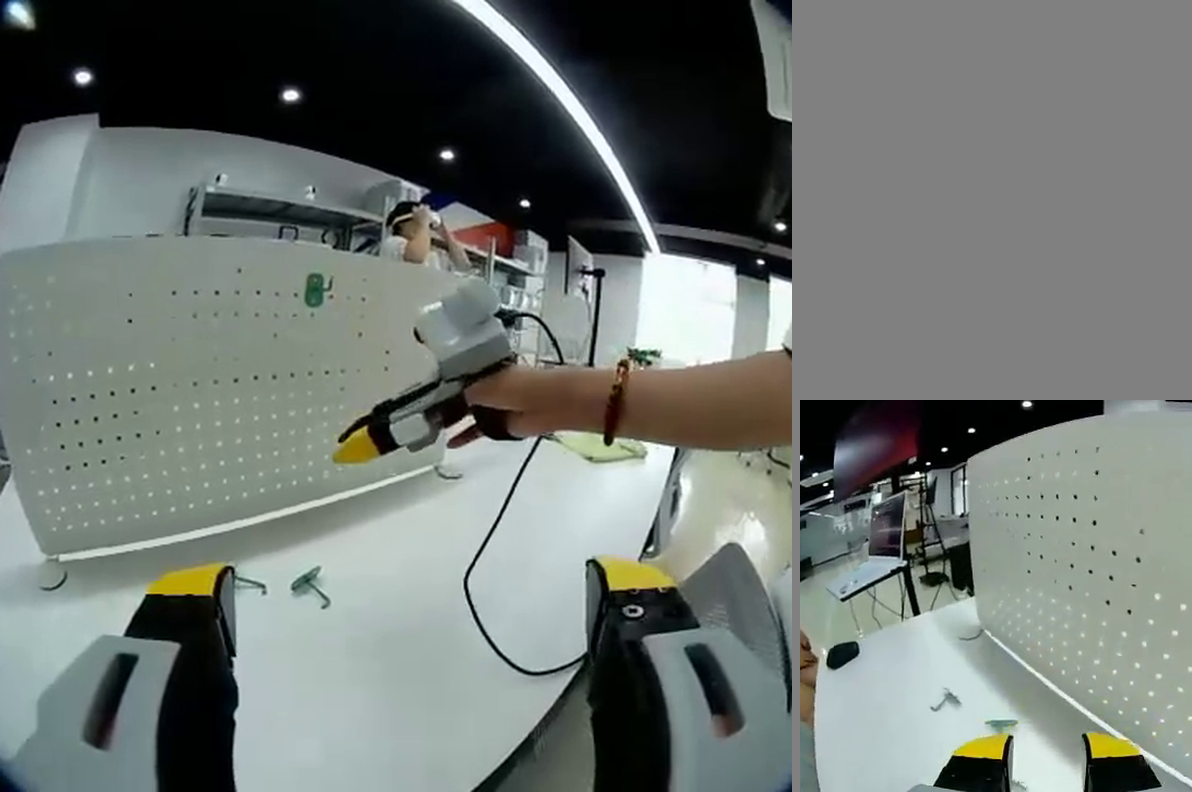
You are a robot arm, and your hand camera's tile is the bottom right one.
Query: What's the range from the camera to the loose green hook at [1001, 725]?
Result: 0.276 meters
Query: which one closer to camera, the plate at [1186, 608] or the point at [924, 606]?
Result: the plate at [1186, 608]
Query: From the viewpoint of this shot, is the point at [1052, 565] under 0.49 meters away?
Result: yes
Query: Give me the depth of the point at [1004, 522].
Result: 0.337 meters
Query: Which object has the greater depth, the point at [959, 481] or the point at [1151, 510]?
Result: the point at [959, 481]
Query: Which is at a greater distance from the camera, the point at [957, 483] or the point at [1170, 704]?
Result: the point at [957, 483]
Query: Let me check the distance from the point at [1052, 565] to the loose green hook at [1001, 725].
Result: 0.219 meters
